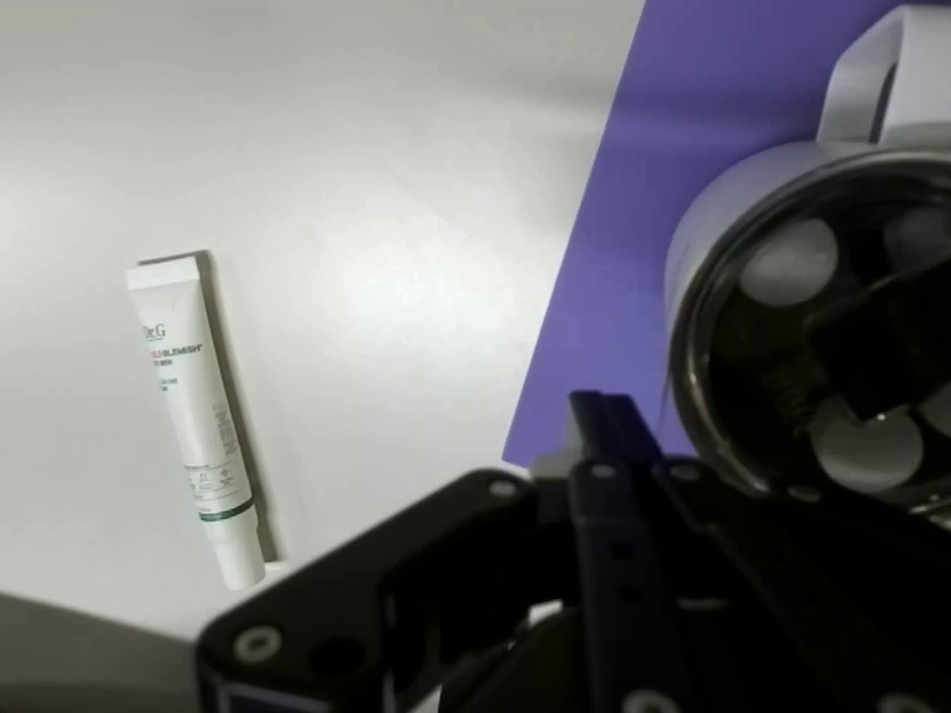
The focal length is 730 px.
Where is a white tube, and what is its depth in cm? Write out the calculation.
Location: (163, 283)
Edges: (159, 262), (236, 588)
Size in pixels = sqrt((236 - 159)^2 + (588 - 262)^2) = 335 px
Physical size ≈ 14.2 cm
Distance from the camera = focal length * physical size / size in pixels = 730 * 14.2 / 335 = 30.9 cm
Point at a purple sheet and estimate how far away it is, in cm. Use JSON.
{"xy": [727, 67], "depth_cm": 22.8}
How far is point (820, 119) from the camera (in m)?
0.23
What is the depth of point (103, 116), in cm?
28.3
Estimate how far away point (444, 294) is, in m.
0.27
